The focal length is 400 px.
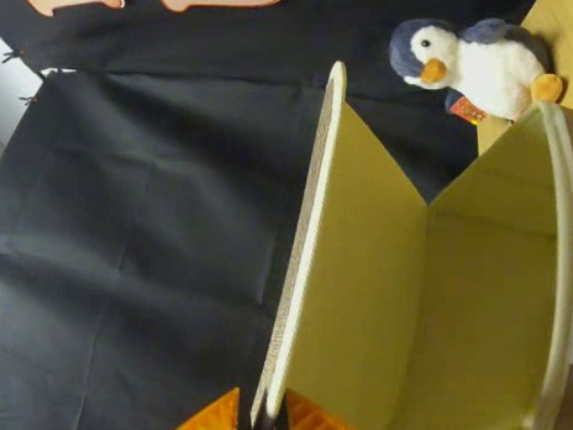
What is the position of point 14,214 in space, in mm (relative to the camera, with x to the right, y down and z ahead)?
(-893, -7, 1123)

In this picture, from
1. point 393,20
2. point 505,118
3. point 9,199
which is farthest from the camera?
point 9,199

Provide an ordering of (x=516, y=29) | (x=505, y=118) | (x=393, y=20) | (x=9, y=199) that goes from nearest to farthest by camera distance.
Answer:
(x=516, y=29), (x=505, y=118), (x=393, y=20), (x=9, y=199)

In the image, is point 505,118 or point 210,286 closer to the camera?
point 505,118

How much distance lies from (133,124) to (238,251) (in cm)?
59.0

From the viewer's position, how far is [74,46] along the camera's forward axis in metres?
1.118

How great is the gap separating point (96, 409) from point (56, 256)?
517 millimetres

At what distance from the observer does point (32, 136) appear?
1260 mm

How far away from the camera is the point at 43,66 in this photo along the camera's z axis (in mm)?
1307

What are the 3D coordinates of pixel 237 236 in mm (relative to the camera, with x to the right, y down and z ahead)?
(-122, 62, 1015)

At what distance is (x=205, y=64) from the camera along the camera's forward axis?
1122 mm

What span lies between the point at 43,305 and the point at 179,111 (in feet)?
2.561

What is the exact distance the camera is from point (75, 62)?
4.069ft

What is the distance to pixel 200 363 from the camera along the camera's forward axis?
0.893m

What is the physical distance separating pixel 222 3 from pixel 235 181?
0.529 meters

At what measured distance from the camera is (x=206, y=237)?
3.355 feet

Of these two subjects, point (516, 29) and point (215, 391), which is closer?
point (516, 29)

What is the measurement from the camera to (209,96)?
45.52 inches

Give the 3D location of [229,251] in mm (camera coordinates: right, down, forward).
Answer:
(-143, 104, 1002)

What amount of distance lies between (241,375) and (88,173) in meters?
0.825

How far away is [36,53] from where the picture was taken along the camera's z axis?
120.0cm

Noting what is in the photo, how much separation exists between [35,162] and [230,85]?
0.742m

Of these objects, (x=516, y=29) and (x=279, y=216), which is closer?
(x=516, y=29)
